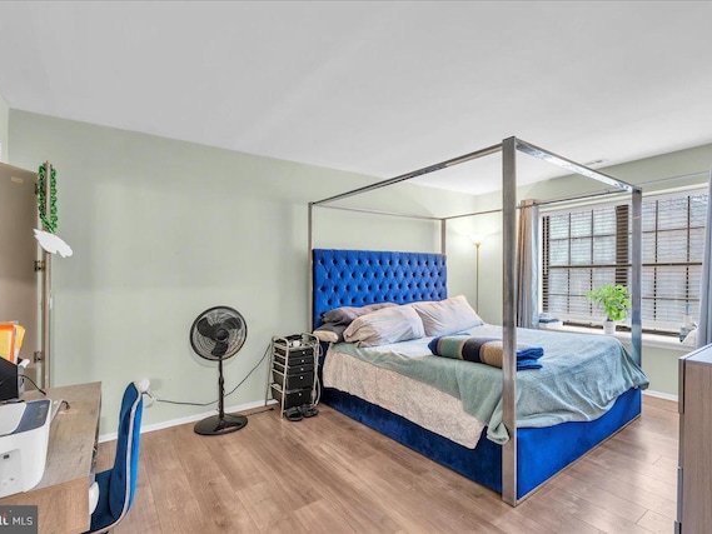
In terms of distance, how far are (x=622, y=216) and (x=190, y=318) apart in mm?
4560

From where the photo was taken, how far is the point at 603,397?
2.59 meters

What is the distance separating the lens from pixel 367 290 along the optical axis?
3.94 m

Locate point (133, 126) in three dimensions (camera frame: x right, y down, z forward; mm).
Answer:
(-1714, -1076, 2789)

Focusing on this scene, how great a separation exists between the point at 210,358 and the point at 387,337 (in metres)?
1.46

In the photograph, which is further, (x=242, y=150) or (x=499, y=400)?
(x=242, y=150)

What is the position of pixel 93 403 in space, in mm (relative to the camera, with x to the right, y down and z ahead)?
(-1174, 609, 1617)

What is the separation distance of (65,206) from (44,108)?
2.19ft

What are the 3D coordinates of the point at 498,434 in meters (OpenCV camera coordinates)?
(0.75, 0.89, 1.95)

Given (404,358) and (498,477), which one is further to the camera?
(404,358)

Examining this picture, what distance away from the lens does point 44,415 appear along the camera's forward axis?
1107 mm

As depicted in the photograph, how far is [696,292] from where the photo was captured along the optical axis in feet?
11.7

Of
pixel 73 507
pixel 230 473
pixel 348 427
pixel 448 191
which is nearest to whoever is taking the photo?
pixel 73 507

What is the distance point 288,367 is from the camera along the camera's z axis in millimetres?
3188

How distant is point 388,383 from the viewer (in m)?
2.72

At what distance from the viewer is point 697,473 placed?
1.25 m

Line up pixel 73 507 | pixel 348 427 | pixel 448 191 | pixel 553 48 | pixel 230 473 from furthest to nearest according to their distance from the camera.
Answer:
pixel 448 191 → pixel 348 427 → pixel 230 473 → pixel 553 48 → pixel 73 507

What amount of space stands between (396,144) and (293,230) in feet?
4.20

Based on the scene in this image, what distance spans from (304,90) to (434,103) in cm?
86

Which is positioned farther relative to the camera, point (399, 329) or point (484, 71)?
point (399, 329)

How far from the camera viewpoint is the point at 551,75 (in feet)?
6.87

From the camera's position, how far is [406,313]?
3.46m

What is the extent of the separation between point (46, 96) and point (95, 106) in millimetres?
255
